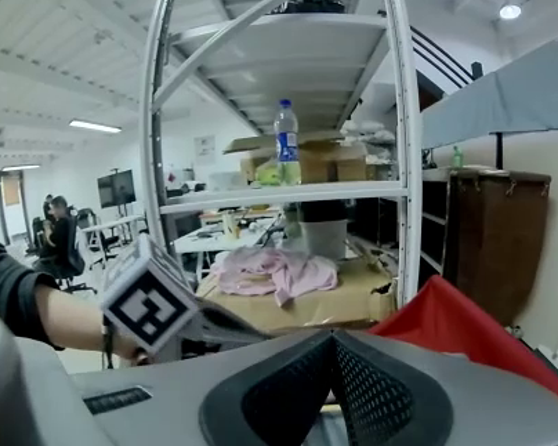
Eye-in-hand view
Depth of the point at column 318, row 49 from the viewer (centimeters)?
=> 53.5 cm
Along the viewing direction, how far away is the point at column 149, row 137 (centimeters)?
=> 51.8 cm
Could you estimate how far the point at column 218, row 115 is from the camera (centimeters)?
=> 446.0 cm
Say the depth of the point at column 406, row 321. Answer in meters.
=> 0.424 m
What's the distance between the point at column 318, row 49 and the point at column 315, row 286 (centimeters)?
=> 72.9 cm
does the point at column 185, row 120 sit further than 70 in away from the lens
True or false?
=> true
